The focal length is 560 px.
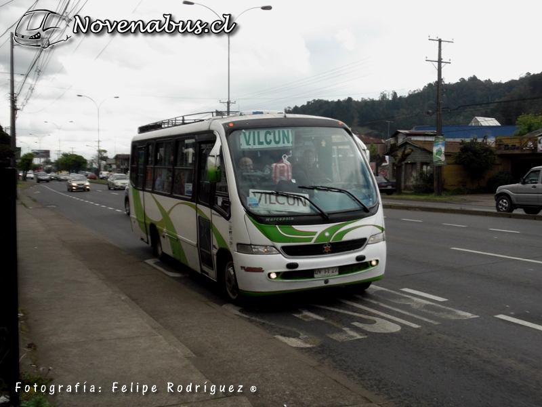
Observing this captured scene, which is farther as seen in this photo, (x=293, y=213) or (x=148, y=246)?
(x=148, y=246)

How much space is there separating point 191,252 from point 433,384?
5040mm

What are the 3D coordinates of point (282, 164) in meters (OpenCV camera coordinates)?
(0.16, -0.52, 7.37)

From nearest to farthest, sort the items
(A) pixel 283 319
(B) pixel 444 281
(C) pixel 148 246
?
(A) pixel 283 319 → (B) pixel 444 281 → (C) pixel 148 246

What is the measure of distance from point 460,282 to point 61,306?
5810 mm

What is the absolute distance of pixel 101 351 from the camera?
5.38 meters

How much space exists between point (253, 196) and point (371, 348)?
243cm

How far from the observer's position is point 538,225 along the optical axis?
668 inches

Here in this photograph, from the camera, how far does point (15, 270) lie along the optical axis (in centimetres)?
374

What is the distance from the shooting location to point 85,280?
355 inches

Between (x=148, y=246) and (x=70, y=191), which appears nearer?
(x=148, y=246)

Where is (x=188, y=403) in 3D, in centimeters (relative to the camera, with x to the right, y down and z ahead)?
(-62, 149, 414)

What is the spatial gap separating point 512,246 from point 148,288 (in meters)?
8.05

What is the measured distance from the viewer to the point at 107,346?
5.54 meters

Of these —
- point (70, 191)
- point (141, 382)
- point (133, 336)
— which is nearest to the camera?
point (141, 382)

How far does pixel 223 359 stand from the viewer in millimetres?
5383

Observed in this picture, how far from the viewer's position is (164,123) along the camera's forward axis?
11.4m

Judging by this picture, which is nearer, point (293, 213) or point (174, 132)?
point (293, 213)

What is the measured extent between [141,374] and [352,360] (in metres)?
2.01

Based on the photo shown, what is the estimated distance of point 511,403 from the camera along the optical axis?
4355mm

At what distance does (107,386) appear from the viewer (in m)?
4.50

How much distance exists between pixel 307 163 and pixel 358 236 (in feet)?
3.87

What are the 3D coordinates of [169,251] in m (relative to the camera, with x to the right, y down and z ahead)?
(-1.88, 0.89, 10.32)
